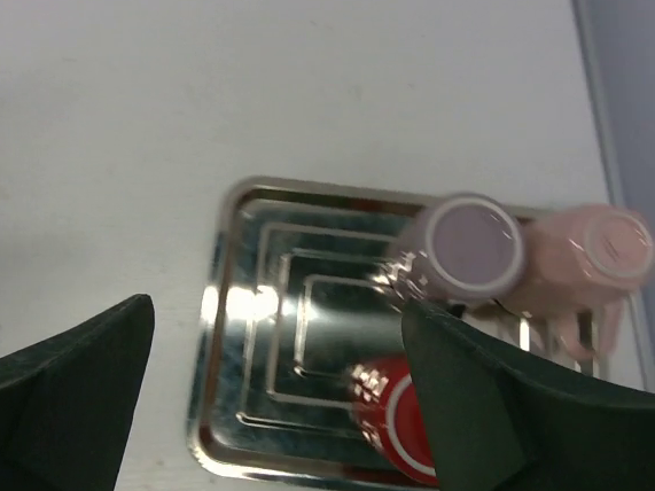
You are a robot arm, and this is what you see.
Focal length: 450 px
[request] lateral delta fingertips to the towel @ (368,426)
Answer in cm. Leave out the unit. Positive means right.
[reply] Not in this picture.
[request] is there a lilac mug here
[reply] Yes.
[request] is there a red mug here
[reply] Yes.
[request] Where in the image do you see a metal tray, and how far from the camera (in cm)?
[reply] (208,352), 39.1 cm
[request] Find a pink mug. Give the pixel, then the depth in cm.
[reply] (598,255), 29.7 cm
